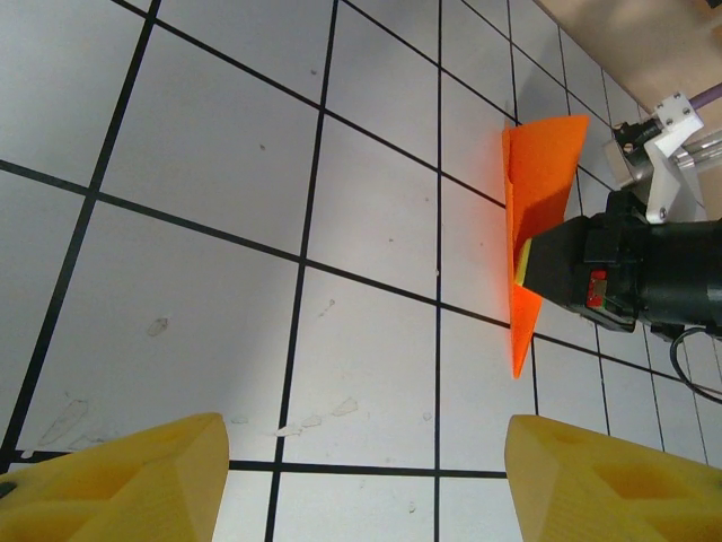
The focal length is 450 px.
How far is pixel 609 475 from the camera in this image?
0.07m

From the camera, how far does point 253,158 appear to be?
23.2cm

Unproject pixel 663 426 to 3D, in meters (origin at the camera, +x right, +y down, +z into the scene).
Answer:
(0.298, 0.149, 0.431)

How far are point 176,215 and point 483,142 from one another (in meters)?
0.26

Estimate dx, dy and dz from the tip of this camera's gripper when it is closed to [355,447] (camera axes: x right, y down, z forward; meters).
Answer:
(-0.003, 0.053, 0.131)

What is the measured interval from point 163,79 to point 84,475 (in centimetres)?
19.8

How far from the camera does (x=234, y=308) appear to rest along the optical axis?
206mm

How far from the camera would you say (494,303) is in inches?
12.64

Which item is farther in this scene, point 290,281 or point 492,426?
point 492,426

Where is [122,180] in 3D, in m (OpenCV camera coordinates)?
(-0.102, -0.040, 0.190)

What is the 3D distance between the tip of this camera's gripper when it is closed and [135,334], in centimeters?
12.5

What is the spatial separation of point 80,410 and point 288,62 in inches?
8.31

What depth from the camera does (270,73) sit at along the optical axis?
25.3 centimetres

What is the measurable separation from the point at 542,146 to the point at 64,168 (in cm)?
32.2

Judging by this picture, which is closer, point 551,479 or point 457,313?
point 551,479

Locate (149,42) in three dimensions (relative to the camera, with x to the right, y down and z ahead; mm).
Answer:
(-102, -112, 214)

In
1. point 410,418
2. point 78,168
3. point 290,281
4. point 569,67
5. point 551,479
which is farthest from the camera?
point 569,67

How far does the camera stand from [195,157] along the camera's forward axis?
0.700 ft

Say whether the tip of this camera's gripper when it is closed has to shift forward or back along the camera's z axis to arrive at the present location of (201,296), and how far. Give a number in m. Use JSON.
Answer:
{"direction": "forward", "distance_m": 0.104}

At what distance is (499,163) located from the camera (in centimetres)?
37.4

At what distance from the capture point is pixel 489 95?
39.2 centimetres

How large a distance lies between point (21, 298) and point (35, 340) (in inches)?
0.63

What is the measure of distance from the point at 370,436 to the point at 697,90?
2.471 feet

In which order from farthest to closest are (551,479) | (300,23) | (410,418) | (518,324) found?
(518,324), (300,23), (410,418), (551,479)

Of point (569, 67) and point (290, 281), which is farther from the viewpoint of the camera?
point (569, 67)

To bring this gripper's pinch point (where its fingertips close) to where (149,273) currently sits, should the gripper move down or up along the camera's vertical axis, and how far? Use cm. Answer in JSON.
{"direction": "up", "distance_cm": 3.4}

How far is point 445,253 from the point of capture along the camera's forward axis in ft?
0.99
